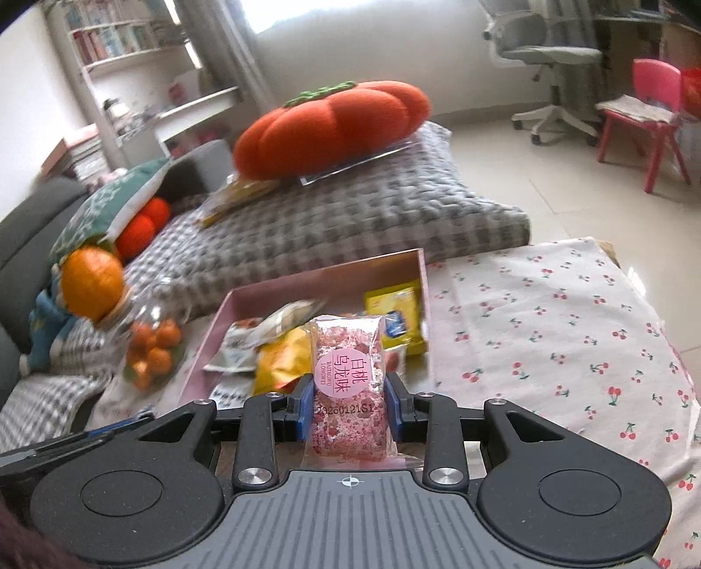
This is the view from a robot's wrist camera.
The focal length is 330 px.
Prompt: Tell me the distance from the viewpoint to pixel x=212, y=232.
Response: about 525 millimeters

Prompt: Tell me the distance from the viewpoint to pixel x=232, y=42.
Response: about 1398 millimeters

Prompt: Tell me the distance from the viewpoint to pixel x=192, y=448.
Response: about 63 millimeters

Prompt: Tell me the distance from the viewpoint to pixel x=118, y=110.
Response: about 1068 millimeters

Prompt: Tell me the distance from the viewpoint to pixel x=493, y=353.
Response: about 268 millimeters

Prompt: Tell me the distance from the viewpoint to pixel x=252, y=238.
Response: about 454 millimeters

